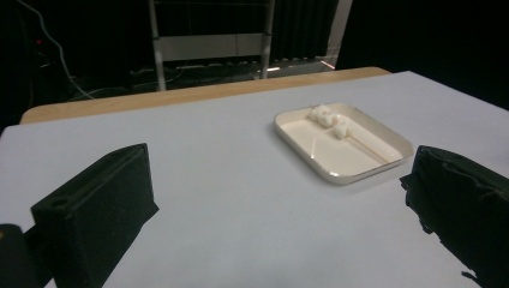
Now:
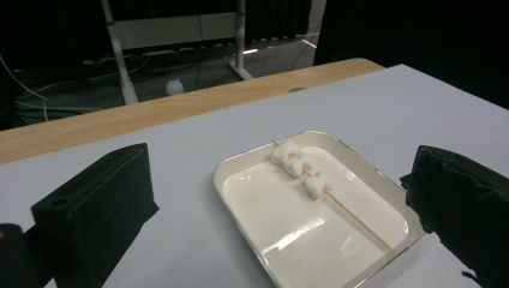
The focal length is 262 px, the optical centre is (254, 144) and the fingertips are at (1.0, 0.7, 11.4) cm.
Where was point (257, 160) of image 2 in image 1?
[300, 116]
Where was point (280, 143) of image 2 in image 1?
[316, 106]
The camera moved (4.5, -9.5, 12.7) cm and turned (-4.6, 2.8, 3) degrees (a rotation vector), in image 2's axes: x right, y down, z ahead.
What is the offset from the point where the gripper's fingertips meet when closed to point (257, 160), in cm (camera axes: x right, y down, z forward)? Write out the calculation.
In image 1: (300, 116)
Lens distortion: small
Without the rotation = (300, 116) rotated by (4.6, -2.8, -3) degrees = (285, 93)
Disparity in y = 93 - 160 = -67 px
Pixels from centre = 93 - 144 = -51 px
Depth = (focal length * move down - pixels from centre * move ahead) / disparity = (262 * (-9.5) - (-51) * 12.7) / (-67) = (-2489 - (-647.7)) / (-67) = -1841.3 / (-67) = 27.5 cm
Right of the camera = (x - centre x) * depth / focal length = (257 - 254) * 27.5 / 262 = 0.3 cm
Down from the camera = (y - centre y) * depth / focal length = (160 - 144) * 27.5 / 262 = 1.7 cm
Offset = (right, down, depth) - fingertips = (0.3, 1.7, 27.5) - (1.0, 0.7, 11.4) = (-0.7, 1.0, 16.1) cm
Between the fingers? no
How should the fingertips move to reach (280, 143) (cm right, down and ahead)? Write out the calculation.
In image 1: (316, 106)
Lens distortion: small
Without the rotation = (316, 106) rotated by (4.6, -2.8, -3) degrees = (301, 82)
Disparity in y = 82 - 143 = -61 px
Pixels from centre = 82 - 144 = -62 px
Depth = (focal length * move down - pixels from centre * move ahead) / disparity = (262 * (-9.5) - (-62) * 12.7) / (-61) = (-2489 - (-787.4)) / (-61) = -1701.6 / (-61) = 27.9 cm
Right of the camera = (x - centre x) * depth / focal length = (280 - 254) * 27.9 / 262 = 2.8 cm
Down from the camera = (y - centre y) * depth / focal length = (143 - 144) * 27.9 / 262 = -0.1 cm
Offset = (right, down, depth) - fingertips = (2.8, -0.1, 27.9) - (1.0, 0.7, 11.4) = (1.8, -0.8, 16.5) cm
Between the fingers? no
